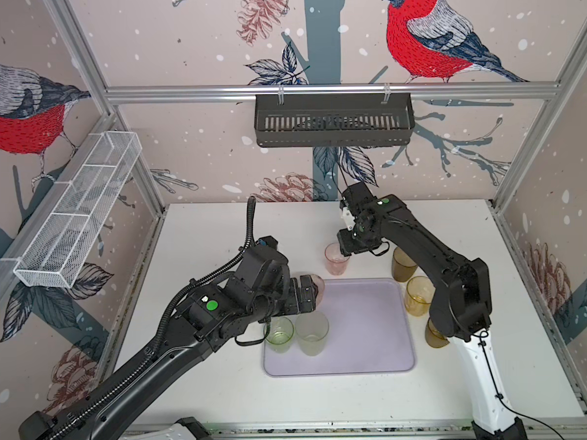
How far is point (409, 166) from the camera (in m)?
1.17
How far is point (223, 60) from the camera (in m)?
0.91
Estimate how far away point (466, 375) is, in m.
0.65
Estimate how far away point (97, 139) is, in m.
0.89
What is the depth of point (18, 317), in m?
0.69
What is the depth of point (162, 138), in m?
1.07
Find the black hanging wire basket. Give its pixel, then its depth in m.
(298, 121), 1.075 m
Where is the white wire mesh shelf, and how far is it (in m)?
(53, 259), 0.704 m
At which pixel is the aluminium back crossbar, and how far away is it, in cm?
(544, 91), 92.6 cm
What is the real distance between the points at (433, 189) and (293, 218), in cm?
48.7
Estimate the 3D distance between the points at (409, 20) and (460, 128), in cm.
35.3
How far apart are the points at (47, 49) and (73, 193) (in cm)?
31.8
